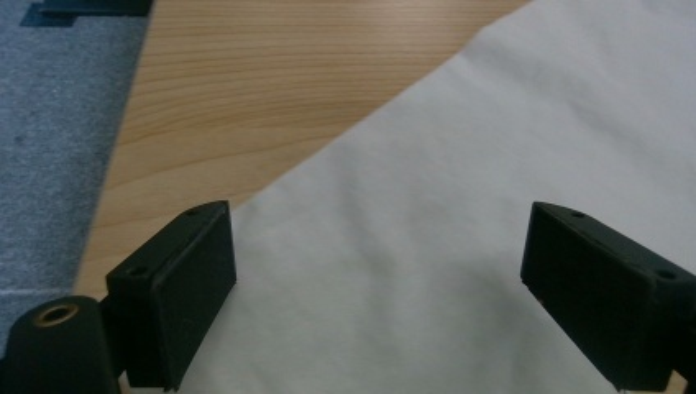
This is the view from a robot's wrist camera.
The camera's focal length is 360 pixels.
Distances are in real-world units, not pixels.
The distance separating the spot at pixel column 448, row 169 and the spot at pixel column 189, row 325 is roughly 0.094 m.
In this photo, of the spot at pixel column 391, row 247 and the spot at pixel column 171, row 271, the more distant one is the spot at pixel column 391, row 247.
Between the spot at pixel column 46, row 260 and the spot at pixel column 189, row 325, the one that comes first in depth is the spot at pixel column 189, row 325.
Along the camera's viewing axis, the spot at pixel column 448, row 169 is 0.127 m out.
